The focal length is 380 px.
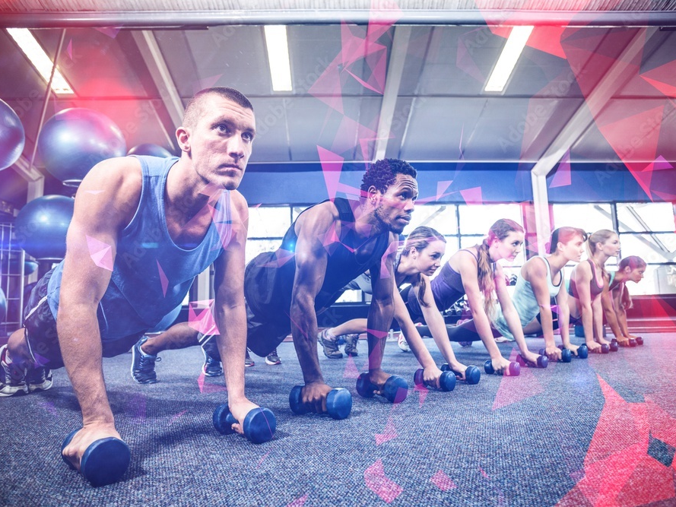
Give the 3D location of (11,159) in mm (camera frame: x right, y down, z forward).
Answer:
(-1851, -533, 2143)

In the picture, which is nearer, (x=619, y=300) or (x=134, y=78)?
(x=619, y=300)

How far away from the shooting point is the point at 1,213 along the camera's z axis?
15.0ft

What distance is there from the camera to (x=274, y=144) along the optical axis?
434 cm

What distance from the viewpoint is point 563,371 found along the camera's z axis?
1819 mm

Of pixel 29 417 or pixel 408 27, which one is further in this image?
pixel 408 27

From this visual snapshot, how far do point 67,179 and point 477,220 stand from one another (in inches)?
211

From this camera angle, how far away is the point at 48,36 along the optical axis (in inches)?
144

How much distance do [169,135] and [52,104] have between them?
2.35m

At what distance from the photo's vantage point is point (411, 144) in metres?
5.25

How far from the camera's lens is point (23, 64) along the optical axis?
146 inches

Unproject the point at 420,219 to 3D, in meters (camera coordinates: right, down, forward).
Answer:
(1.28, -0.53, 5.93)

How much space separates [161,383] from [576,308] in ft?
9.01

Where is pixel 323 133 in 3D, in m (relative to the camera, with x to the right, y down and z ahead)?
(-0.17, -1.36, 4.33)

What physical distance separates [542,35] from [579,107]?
1369 mm

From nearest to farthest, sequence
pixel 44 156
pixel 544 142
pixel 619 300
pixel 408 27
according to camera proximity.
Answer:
pixel 44 156, pixel 619 300, pixel 408 27, pixel 544 142

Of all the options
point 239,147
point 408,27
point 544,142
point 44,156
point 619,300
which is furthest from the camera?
point 544,142

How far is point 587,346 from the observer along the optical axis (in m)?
2.54

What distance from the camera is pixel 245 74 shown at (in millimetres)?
3941

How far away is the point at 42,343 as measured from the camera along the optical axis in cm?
122

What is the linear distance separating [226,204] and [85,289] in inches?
16.0

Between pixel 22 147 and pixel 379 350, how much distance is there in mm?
2352

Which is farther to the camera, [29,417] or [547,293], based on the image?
[547,293]
